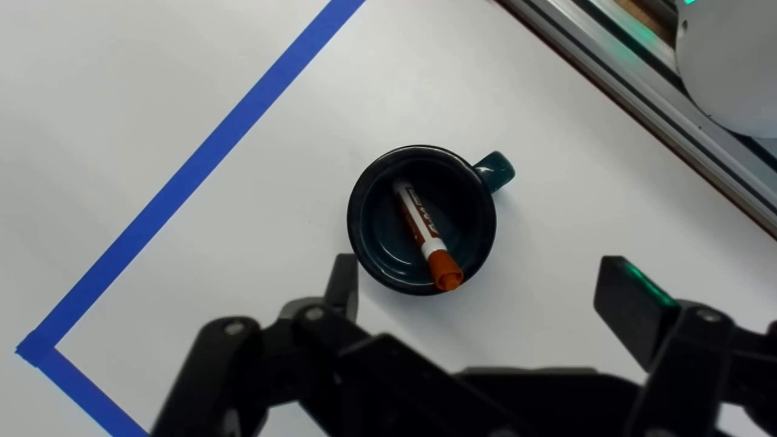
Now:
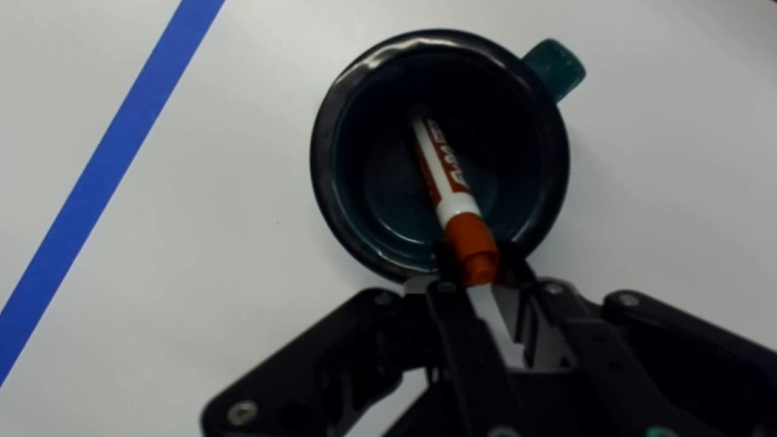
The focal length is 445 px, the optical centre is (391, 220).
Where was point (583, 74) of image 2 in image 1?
[512, 175]
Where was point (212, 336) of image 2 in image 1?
[248, 294]
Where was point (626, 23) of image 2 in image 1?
[562, 139]
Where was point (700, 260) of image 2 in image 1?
[581, 303]
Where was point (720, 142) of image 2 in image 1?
[607, 228]
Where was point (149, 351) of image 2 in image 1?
[203, 297]
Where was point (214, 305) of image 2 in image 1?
[254, 274]
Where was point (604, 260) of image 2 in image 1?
[519, 292]
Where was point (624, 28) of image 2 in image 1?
[560, 142]
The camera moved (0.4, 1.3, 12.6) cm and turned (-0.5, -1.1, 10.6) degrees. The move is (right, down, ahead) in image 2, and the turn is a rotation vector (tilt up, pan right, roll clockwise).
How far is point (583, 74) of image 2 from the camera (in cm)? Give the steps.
In image 1: (512, 175)
Lens distortion: small
With the camera's turn undone = (512, 175) rotated by (0.5, 1.1, -10.6) degrees = (511, 148)
Parallax in y = 148 - 74 = 74 px
Pixels from centre = 148 - 220 = -72 px
Depth = (focal length * move down - pixels from centre * move ahead) / parallax = (445 * 1.3 - (-72) * 12.6) / 74 = (578.5 - (-907.2)) / 74 = 1485.7 / 74 = 20.1 cm
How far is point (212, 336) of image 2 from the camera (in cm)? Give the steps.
In image 1: (248, 294)
Lens distortion: small
With the camera's turn undone = (248, 294) rotated by (0.5, 1.1, -10.6) degrees = (273, 314)
Parallax in x = 273 - 212 = 61 px
Pixels from centre = 273 - 391 = -118 px
Depth = (focal length * move right - pixels from centre * move ahead) / parallax = (445 * 0.4 - (-118) * 12.6) / 61 = (178 - (-1486.8)) / 61 = 1664.8 / 61 = 27.3 cm
